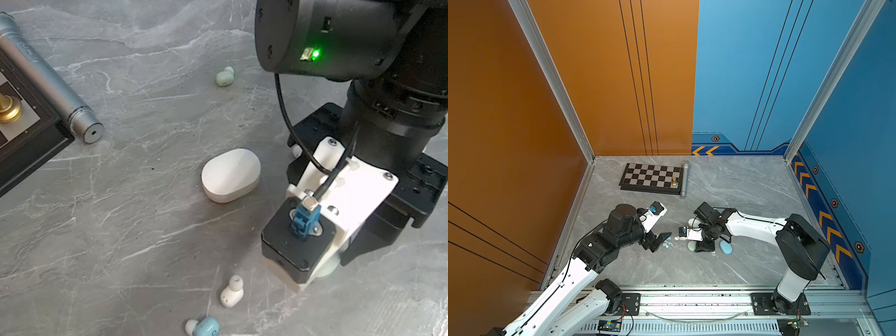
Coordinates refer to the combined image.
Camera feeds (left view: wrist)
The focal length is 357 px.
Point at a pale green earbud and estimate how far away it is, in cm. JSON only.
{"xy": [224, 77], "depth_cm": 41.7}
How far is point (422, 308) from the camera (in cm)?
30.3
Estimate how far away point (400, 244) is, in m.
0.33
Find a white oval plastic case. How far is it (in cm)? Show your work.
Location: (229, 183)
Edges: (203, 189), (259, 161)
Size in the image = √((259 − 203)² + (189 − 161)²) = 63 px
Real size ≈ 6.1 cm
Depth = focal length × real size ÷ size in the image = 357 × 6.1 ÷ 63 = 34.6 cm
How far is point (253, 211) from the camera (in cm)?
34.9
